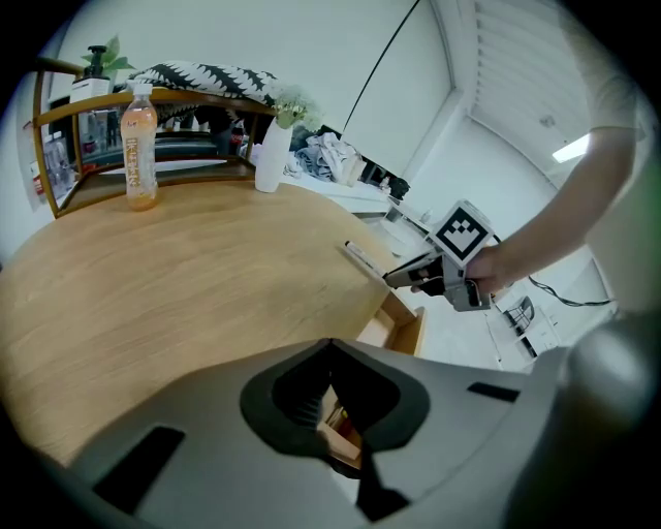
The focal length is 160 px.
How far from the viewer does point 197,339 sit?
121mm

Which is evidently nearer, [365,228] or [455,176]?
[365,228]

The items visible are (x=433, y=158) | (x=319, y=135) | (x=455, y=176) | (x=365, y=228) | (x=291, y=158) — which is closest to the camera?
(x=365, y=228)

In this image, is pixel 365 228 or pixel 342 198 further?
pixel 342 198

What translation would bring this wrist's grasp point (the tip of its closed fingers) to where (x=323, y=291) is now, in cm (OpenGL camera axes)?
(-1.5, 1.2, -12.8)

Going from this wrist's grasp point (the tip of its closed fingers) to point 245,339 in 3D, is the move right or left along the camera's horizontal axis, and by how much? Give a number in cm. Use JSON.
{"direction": "left", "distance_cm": 9.6}

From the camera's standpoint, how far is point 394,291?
39.4 centimetres

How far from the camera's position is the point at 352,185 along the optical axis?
1297mm

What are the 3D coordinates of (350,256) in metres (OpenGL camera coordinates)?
(0.049, 0.018, -0.342)

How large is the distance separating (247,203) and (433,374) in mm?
416

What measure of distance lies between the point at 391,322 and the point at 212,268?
0.433 metres

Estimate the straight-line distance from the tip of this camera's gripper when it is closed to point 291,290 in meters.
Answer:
0.122

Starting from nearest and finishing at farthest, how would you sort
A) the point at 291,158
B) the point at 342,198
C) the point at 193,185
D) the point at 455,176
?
the point at 193,185
the point at 291,158
the point at 342,198
the point at 455,176

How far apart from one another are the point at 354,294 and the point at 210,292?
8.39 inches

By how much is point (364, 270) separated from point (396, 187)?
2344mm

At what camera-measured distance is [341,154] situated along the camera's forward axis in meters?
1.030

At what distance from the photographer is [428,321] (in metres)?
1.051

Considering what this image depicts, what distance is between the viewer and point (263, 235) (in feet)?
0.906

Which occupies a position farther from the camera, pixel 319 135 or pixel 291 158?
pixel 319 135

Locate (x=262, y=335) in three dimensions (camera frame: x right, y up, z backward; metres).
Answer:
(-0.072, -0.078, -0.156)

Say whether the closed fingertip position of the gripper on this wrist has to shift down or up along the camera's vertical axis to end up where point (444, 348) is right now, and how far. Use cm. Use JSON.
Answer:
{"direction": "down", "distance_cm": 56.3}

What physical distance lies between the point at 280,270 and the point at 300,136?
1.407m

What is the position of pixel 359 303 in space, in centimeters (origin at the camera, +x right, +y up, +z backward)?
(5.2, -6.4, -25.2)

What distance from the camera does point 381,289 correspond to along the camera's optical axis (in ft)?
0.988

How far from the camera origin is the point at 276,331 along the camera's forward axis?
0.545 feet

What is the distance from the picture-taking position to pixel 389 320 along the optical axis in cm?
40.9

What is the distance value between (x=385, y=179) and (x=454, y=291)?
2.284 meters
